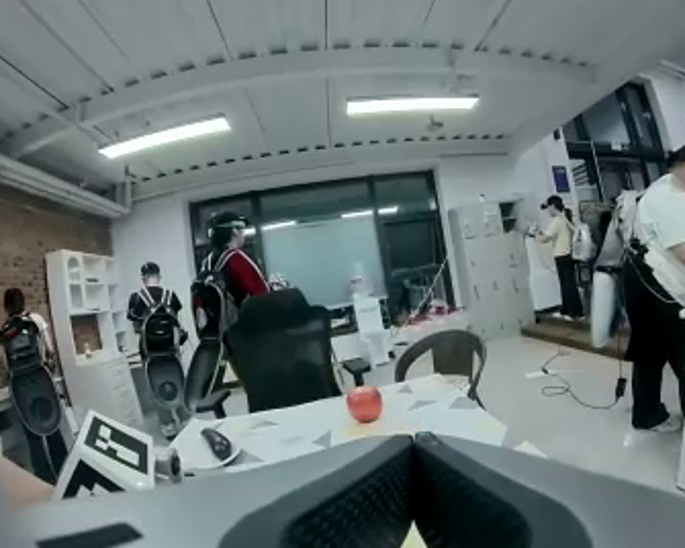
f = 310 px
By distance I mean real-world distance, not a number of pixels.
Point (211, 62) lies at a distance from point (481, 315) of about 12.4 ft.
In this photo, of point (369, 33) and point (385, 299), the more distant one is point (385, 299).
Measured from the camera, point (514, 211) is 12.1 ft away.
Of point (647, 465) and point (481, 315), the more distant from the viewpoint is point (481, 315).
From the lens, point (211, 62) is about 7.0 ft away.
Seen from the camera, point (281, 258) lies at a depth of 13.5 ft.
